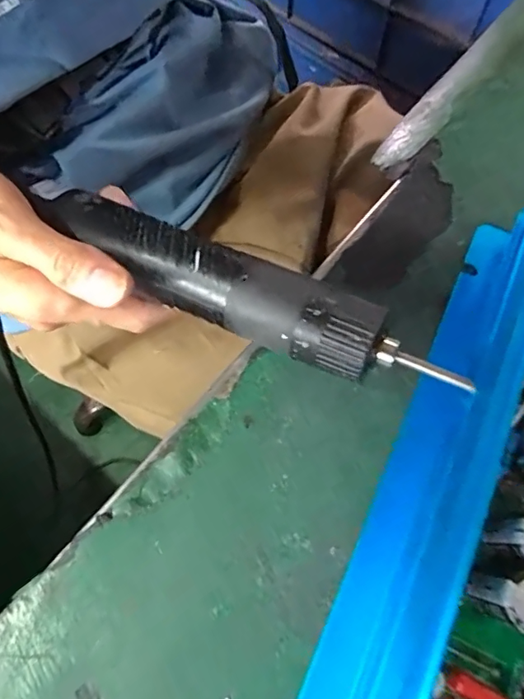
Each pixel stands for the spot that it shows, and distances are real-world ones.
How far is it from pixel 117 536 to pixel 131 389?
173mm

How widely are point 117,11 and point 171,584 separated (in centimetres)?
29.2

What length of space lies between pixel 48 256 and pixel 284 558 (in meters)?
0.153

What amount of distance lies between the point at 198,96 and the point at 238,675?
0.354 m

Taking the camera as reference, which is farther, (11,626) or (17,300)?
(17,300)

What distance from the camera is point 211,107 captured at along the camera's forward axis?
36.0 centimetres

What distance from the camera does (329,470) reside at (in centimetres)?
20.6

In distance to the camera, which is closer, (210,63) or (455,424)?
(455,424)

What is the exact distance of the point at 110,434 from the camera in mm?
960

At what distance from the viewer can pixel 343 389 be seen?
0.217 meters

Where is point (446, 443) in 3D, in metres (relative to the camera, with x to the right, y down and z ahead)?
(0.071, 0.036, 0.187)

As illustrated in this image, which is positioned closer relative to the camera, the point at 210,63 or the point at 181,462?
the point at 181,462

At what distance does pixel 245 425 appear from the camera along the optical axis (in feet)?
0.697

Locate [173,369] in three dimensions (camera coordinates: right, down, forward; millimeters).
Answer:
(-66, 15, 361)

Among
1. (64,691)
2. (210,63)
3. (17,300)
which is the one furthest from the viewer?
(210,63)

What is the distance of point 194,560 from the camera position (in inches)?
7.58

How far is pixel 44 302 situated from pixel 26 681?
14.8 centimetres

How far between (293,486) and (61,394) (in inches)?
33.88

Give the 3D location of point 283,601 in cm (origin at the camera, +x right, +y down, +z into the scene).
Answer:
(0.8, 9.7, 18.7)

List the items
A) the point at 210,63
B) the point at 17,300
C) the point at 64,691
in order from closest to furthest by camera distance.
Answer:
the point at 64,691 → the point at 17,300 → the point at 210,63

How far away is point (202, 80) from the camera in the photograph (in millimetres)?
365

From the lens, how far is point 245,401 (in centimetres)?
21.7

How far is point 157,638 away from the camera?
18.4cm
